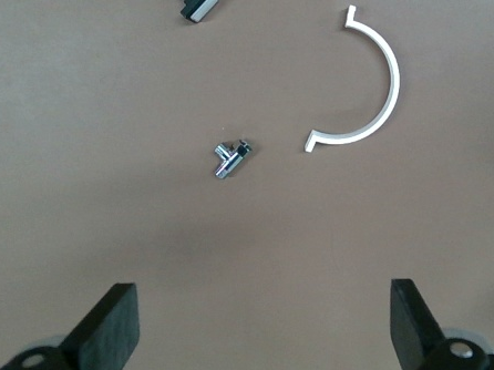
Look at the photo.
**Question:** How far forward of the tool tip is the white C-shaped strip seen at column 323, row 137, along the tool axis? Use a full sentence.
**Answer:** Moving straight along its axis, the tool tip reaches the level of the white C-shaped strip seen at column 323, row 137 after 40.1 cm.

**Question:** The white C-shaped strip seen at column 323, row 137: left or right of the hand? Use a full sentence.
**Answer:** The white C-shaped strip seen at column 323, row 137 lies to the gripper's right.

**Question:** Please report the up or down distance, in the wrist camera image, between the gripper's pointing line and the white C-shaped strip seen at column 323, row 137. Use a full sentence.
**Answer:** For the arm to point straight at the white C-shaped strip seen at column 323, row 137, its up/down shift in the gripper's own frame is 1.6 cm up.

